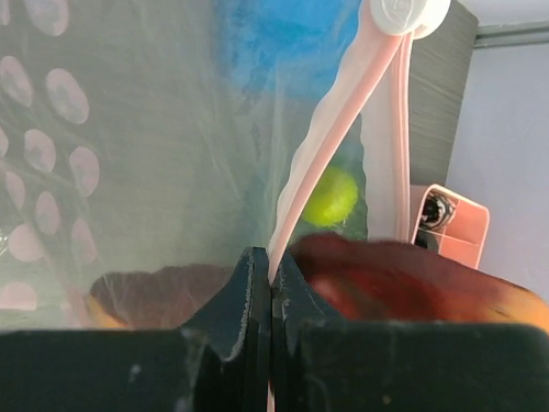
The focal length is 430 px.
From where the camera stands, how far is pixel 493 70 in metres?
0.782

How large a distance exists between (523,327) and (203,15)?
1.423 feet

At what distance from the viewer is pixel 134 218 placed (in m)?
0.404

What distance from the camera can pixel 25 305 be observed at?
0.356 meters

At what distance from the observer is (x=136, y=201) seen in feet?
1.321

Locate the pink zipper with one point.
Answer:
(333, 138)

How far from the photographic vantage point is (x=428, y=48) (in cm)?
67.0

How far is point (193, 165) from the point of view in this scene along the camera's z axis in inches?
17.14

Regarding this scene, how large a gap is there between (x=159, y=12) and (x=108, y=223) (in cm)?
19.5

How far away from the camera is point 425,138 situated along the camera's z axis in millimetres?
709

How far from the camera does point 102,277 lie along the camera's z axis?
0.394m

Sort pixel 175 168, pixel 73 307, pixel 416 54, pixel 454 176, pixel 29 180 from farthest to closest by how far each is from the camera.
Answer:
pixel 454 176 > pixel 416 54 > pixel 175 168 > pixel 73 307 > pixel 29 180

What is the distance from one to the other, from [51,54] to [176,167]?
143 mm

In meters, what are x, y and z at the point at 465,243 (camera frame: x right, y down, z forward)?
(0.319, 0.062, 0.715)

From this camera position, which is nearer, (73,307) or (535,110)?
(73,307)

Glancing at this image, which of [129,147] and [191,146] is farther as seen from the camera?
[191,146]

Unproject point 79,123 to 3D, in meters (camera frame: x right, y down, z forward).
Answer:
(-0.162, -0.068, 0.358)

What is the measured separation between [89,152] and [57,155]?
0.026m
